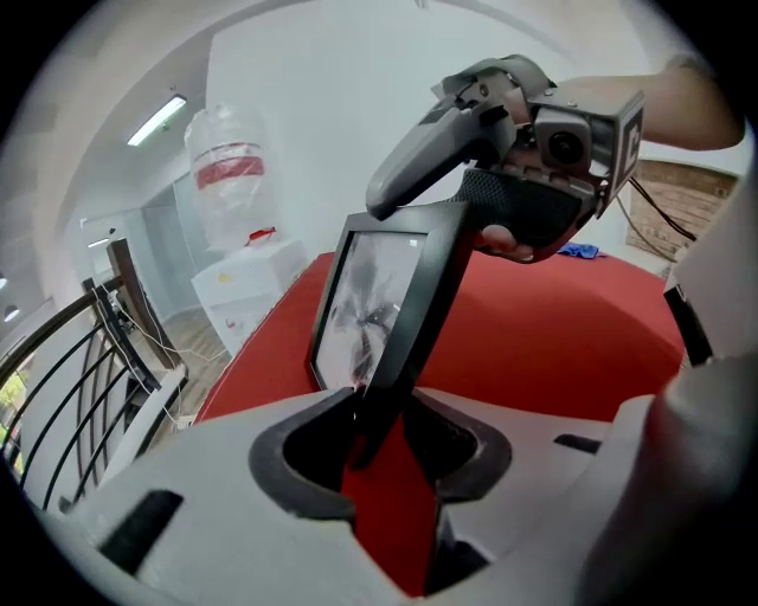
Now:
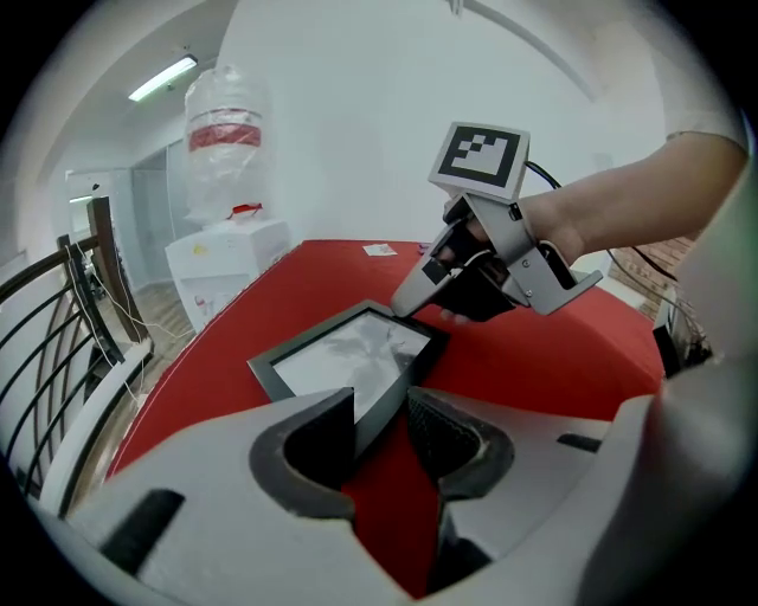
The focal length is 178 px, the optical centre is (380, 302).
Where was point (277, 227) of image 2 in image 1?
[293, 246]
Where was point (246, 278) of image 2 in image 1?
[272, 298]
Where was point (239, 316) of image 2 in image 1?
[271, 333]
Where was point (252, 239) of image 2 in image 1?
[272, 261]
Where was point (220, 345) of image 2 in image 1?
[258, 360]
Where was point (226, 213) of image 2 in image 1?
[244, 241]
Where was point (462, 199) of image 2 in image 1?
moved
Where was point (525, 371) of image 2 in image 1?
[537, 354]
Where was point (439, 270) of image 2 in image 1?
moved
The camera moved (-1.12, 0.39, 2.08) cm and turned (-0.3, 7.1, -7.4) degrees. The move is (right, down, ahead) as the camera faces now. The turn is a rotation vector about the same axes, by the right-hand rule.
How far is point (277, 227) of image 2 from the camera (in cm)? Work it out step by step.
In image 1: (293, 246)
Lens distortion: too large to triangulate
Estimated depth ≈ 48.7 cm
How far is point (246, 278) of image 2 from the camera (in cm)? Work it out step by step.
In image 1: (272, 298)
Lens distortion: too large to triangulate
Estimated depth ≈ 37.8 cm
